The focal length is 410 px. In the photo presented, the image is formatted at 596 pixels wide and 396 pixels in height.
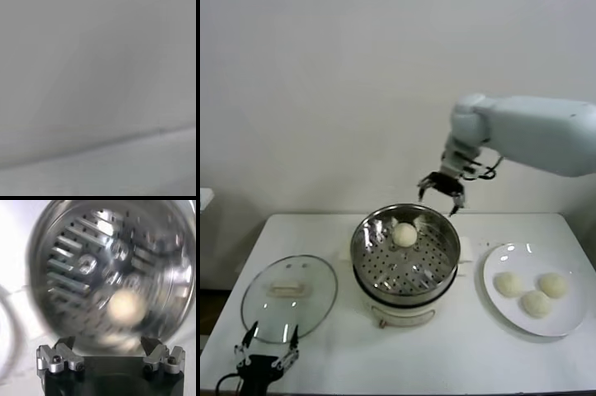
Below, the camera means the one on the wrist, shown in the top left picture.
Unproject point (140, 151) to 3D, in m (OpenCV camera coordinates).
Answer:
(0.068, 0.087, 0.674)

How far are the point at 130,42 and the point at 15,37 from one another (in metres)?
0.192

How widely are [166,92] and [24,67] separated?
248 mm

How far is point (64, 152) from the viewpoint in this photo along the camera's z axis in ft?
2.435

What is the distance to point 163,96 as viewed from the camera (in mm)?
720

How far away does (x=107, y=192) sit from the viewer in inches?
22.01

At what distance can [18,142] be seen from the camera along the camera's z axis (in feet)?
2.426

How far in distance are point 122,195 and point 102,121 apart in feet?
0.686

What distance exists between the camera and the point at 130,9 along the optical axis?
686 mm

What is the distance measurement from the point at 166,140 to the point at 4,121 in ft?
0.936

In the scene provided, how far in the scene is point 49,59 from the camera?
0.706 meters

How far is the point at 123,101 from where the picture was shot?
72.2cm

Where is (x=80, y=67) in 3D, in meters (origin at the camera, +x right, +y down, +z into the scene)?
(-0.030, -0.052, 0.709)

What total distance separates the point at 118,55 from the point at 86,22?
0.258 ft

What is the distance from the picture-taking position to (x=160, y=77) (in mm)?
713

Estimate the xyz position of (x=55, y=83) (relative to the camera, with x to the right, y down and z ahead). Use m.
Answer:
(-0.073, -0.024, 0.715)

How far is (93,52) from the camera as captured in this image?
70.2cm
